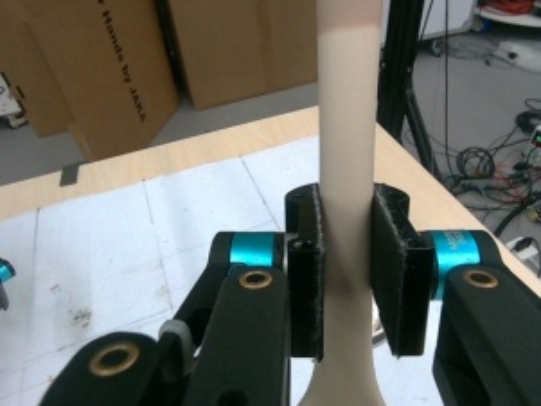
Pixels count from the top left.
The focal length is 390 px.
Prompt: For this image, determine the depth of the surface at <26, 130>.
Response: It's 6.0 feet away.

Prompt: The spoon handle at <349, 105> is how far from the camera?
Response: 0.3 feet from the camera.

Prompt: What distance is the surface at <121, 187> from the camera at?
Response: Its depth is about 1.7 feet.

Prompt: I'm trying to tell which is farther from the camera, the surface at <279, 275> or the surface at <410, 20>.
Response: It's the surface at <410, 20>.

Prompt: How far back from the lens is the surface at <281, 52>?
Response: Approximately 6.0 feet.

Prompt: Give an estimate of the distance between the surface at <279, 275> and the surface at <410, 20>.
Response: Around 4.3 feet, point to point.

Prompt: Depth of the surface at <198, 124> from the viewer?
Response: 5.8 feet, roughly.

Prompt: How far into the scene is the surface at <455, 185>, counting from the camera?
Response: The surface at <455, 185> sits about 4.6 feet away.

